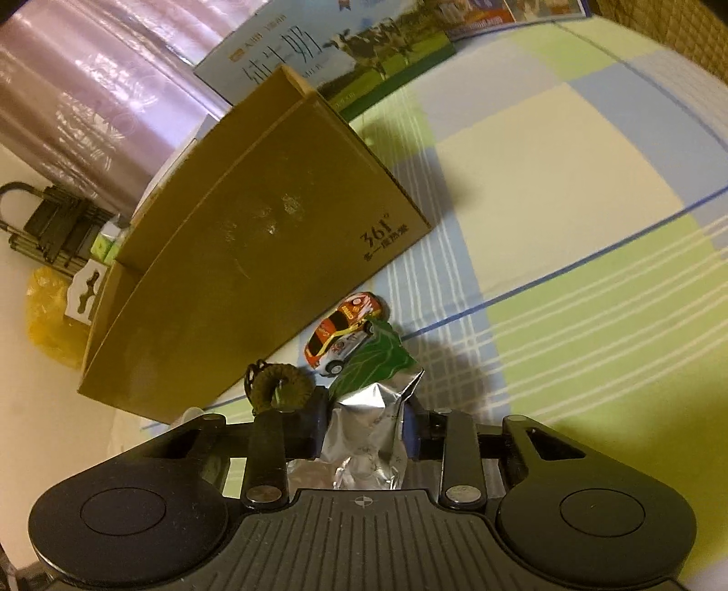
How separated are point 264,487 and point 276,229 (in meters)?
0.162

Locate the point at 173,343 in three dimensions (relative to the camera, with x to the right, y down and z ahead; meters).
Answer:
(-0.146, 0.022, 0.232)

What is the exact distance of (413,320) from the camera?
8.34 inches

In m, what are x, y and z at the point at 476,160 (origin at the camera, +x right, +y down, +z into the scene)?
(0.088, -0.121, 0.237)

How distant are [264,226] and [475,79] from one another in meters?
0.284

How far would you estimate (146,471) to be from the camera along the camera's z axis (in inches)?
2.21

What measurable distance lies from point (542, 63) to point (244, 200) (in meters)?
0.318

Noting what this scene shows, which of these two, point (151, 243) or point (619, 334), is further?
point (151, 243)

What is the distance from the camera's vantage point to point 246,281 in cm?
21.4

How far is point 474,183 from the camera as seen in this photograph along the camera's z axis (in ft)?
0.751

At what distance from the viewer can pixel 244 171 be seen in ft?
0.529

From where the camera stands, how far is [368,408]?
0.123 m

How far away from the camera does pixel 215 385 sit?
28.8cm

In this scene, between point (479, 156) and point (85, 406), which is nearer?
point (479, 156)

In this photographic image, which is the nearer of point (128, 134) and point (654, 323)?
point (654, 323)

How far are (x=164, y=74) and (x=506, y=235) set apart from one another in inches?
58.35

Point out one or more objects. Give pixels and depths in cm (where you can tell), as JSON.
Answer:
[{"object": "silver-green foil pouch", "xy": [364, 437], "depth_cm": 12.1}, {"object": "pink curtain", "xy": [91, 91]}]

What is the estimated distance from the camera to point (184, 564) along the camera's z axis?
0.036m
